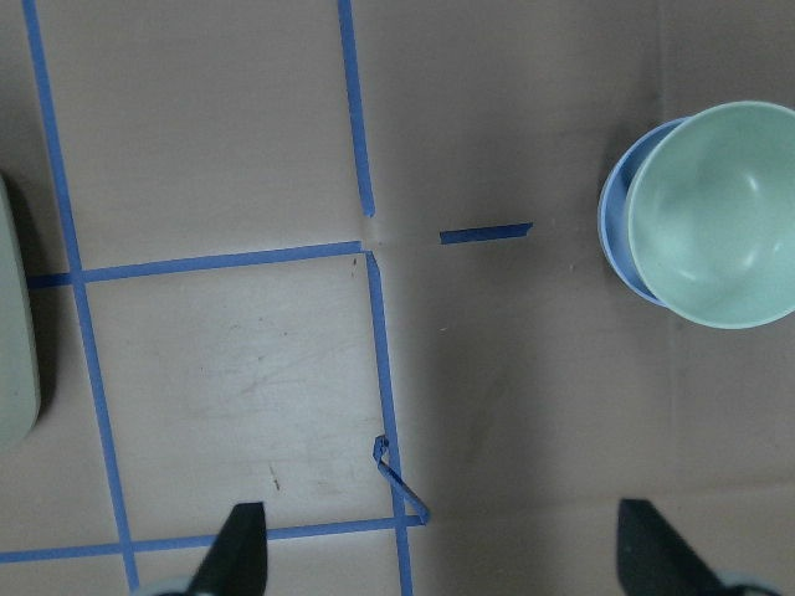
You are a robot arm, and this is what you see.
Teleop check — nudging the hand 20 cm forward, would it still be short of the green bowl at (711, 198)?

Yes

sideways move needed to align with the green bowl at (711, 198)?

21.8 cm to the right

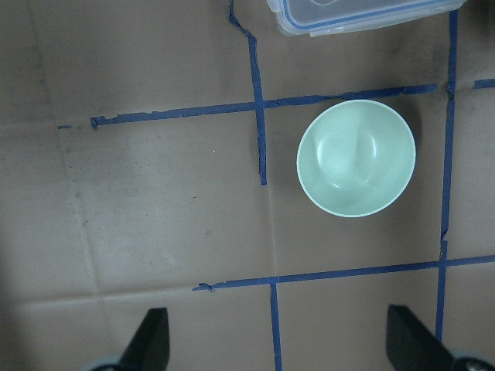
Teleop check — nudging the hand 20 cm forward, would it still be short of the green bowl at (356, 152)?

Yes

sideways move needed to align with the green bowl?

12.2 cm to the right

